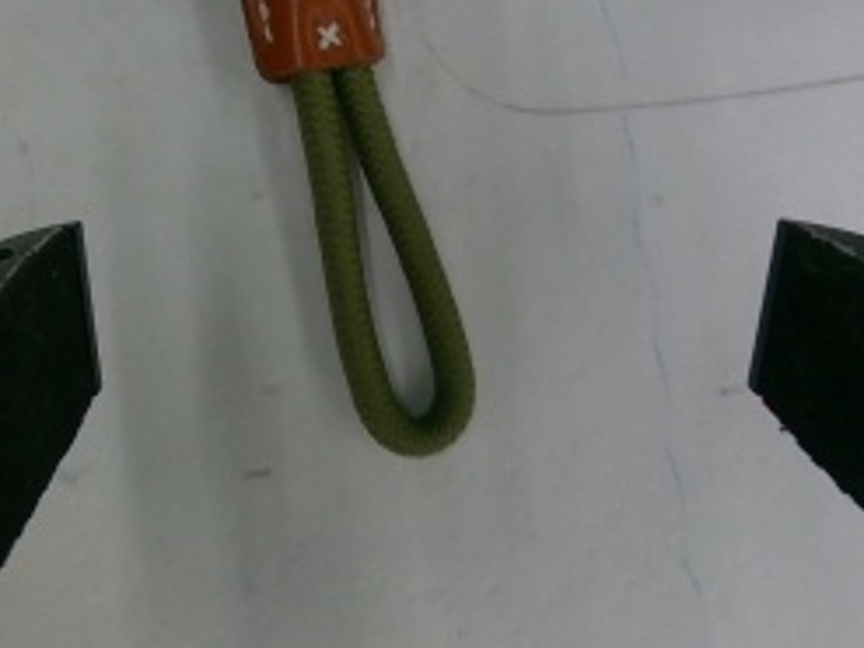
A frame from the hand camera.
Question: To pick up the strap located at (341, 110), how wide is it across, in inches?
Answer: ~0.8 inches.

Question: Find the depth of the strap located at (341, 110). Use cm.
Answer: ~13.0 centimetres.

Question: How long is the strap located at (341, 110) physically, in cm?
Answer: ~6.8 centimetres.

